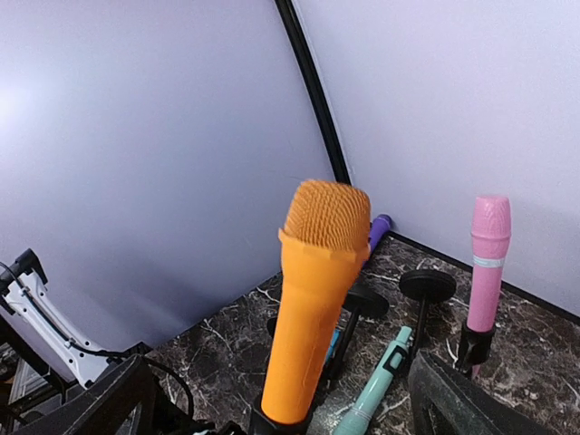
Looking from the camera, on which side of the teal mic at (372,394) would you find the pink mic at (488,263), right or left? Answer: right
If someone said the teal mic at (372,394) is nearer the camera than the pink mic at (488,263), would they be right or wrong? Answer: wrong
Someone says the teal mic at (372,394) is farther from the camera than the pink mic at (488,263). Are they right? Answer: yes
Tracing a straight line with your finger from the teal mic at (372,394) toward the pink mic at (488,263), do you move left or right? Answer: right
